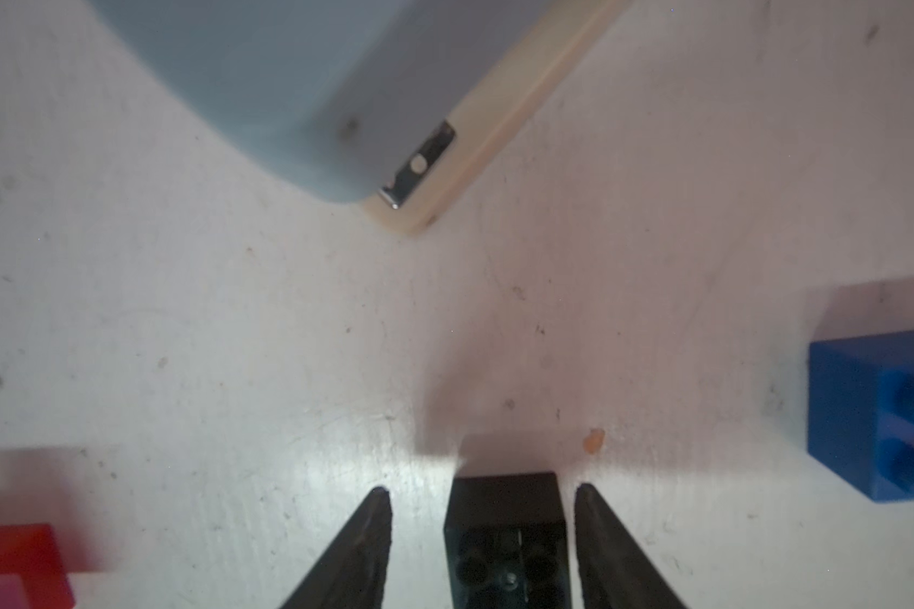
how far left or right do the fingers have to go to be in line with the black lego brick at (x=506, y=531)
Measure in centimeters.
0.5 to the right

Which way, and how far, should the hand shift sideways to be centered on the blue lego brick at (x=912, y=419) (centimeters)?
9.9 to the right

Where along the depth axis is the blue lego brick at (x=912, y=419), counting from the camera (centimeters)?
8.5

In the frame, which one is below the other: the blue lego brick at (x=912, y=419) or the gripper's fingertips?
the gripper's fingertips

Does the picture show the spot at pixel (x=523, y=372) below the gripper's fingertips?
no

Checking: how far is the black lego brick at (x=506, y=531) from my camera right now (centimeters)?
9.5

